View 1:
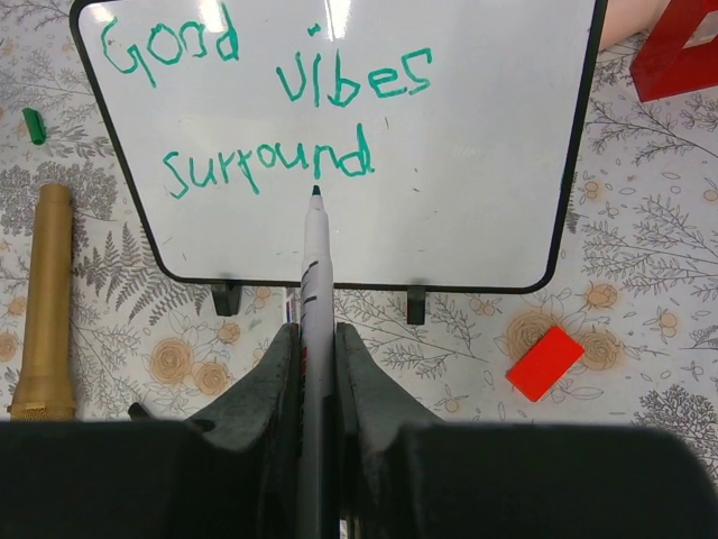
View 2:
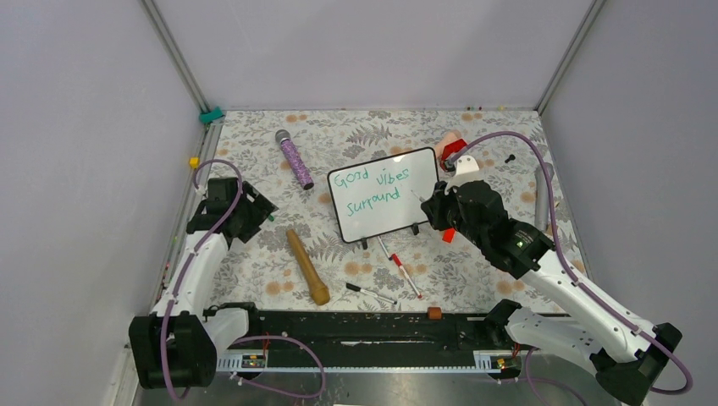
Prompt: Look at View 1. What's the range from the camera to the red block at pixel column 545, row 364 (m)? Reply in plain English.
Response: The z-distance from the camera to the red block at pixel column 545, row 364 is 0.335 m.

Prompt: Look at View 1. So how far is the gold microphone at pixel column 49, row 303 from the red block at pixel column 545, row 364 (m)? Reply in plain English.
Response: The distance of the gold microphone at pixel column 49, row 303 from the red block at pixel column 545, row 364 is about 0.401 m.

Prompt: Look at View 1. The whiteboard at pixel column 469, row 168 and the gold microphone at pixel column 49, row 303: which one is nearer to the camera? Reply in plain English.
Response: Of the whiteboard at pixel column 469, row 168 and the gold microphone at pixel column 49, row 303, the camera is closer to the whiteboard.

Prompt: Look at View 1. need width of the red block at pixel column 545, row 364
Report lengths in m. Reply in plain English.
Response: To grasp the red block at pixel column 545, row 364, the gripper must open about 0.028 m.

